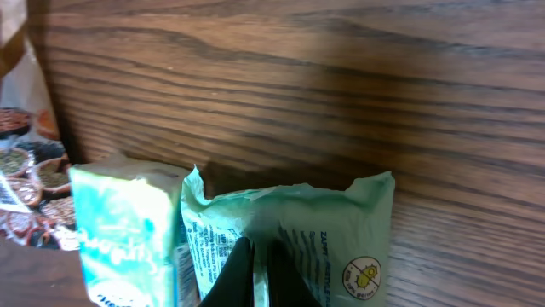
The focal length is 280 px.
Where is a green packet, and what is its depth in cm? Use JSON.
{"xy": [329, 224], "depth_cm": 8.3}
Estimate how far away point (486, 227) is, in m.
0.087
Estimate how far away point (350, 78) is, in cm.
9.1
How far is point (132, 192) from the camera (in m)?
0.109
